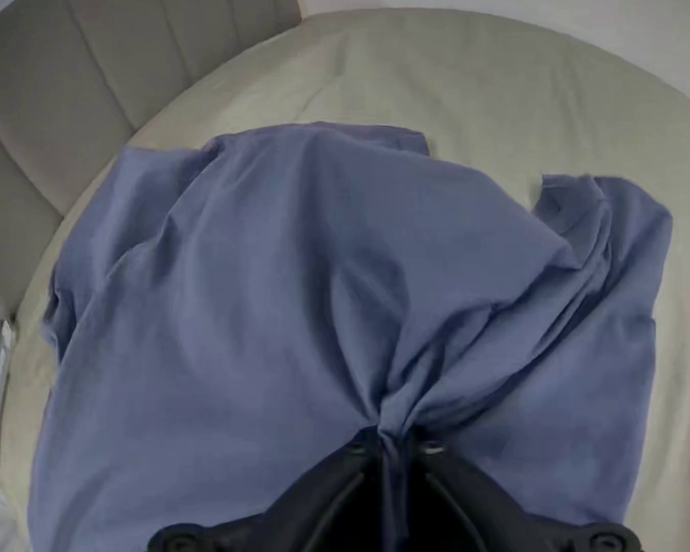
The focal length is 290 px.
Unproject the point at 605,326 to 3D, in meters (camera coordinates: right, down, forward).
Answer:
(0.107, 0.018, 0.086)

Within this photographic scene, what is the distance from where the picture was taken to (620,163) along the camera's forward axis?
0.526ft

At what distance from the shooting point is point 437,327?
9.7cm

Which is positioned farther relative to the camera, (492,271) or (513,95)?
(513,95)

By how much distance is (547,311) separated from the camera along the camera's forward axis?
3.58 inches

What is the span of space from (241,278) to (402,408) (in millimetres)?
84

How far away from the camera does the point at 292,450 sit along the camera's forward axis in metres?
0.097

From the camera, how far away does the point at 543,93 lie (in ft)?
0.734

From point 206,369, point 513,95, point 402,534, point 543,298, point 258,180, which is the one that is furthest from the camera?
point 513,95

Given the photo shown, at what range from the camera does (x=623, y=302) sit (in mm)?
86

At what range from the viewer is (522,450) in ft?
0.260

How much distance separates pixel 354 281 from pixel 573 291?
0.090 meters

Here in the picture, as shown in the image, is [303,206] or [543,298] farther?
[303,206]

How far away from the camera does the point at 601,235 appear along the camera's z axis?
0.100 metres

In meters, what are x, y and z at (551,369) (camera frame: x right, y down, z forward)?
(0.077, 0.034, 0.086)

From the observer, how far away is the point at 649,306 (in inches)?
3.24

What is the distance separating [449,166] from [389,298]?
2.49 inches

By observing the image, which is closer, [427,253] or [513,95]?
[427,253]

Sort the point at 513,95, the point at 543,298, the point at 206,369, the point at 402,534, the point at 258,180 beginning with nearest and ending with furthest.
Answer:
the point at 402,534
the point at 543,298
the point at 206,369
the point at 258,180
the point at 513,95

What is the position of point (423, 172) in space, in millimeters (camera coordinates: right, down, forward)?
(32, -44, 115)

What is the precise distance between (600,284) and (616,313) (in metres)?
0.015

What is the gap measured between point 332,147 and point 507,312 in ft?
0.352

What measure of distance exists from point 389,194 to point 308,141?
53mm
